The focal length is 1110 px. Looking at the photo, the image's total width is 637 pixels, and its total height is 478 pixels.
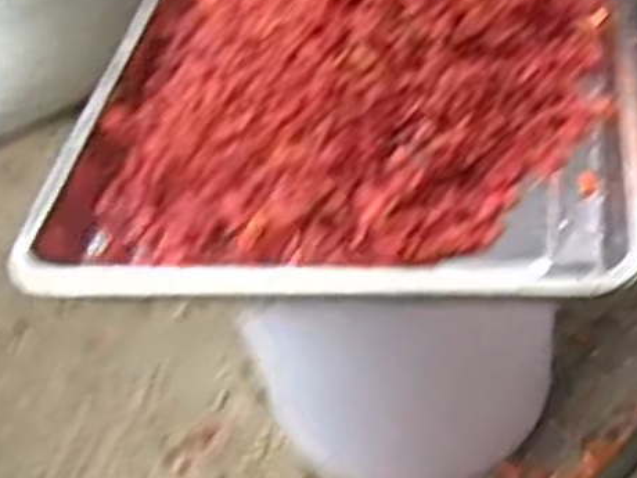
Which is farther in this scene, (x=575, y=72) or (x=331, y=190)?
(x=575, y=72)

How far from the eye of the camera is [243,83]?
76.7 cm

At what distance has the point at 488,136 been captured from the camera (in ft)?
2.456

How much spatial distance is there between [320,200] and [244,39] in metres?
0.157

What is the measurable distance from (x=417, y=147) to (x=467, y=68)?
88 millimetres

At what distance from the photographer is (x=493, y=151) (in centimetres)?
74.6

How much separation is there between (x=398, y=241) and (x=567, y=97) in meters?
0.190

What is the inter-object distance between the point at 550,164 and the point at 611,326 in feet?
1.315

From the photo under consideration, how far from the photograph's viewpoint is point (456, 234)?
2.351 feet

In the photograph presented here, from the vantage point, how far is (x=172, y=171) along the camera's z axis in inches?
30.54

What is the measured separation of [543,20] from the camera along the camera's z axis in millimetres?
848

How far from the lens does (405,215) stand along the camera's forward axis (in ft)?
2.342

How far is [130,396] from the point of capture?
116.8 centimetres

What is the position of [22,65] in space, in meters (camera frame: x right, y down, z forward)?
(-0.385, -0.228, 1.511)

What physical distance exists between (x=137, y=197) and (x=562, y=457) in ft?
1.572

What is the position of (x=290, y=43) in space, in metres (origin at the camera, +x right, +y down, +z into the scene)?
(-0.019, -0.133, 0.759)

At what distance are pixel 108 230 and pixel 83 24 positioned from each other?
0.778m

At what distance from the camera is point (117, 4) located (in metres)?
1.481

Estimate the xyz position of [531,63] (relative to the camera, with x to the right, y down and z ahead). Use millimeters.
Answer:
(155, -129, 801)
